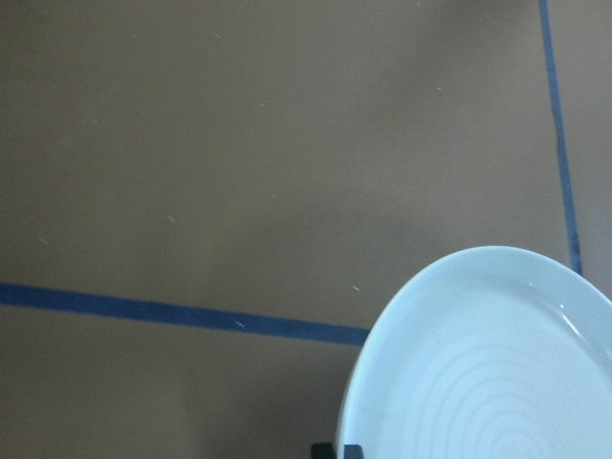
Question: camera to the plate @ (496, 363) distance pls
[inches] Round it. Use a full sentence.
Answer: The plate @ (496, 363) is at a depth of 8 inches.

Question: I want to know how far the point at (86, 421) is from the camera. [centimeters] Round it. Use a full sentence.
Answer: The camera sees the point at (86, 421) at a depth of 19 centimeters.

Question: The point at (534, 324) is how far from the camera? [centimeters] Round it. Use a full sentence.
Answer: The camera is separated from the point at (534, 324) by 22 centimeters.

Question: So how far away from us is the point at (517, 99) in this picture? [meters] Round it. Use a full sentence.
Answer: The depth of the point at (517, 99) is 0.35 meters.

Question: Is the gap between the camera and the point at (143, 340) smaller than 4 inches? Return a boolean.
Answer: False

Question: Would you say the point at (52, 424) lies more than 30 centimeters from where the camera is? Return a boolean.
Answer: False

